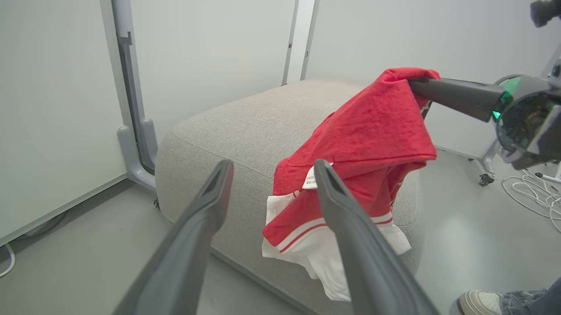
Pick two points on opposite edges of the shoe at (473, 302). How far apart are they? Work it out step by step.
Actual size ~ 9.3 cm
Edges: (459, 302), (499, 302)
Apparent size = 499 - 459 = 40 px
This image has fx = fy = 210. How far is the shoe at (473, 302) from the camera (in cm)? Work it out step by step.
Depth = focal length * actual size / apparent size = 210 * 9.3 / 40 = 48.8 cm
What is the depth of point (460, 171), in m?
1.204
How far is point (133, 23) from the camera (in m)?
0.560
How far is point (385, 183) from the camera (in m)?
0.188
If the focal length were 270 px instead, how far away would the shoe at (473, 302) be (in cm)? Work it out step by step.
Depth = focal length * actual size / apparent size = 270 * 9.3 / 40 = 62.8 cm
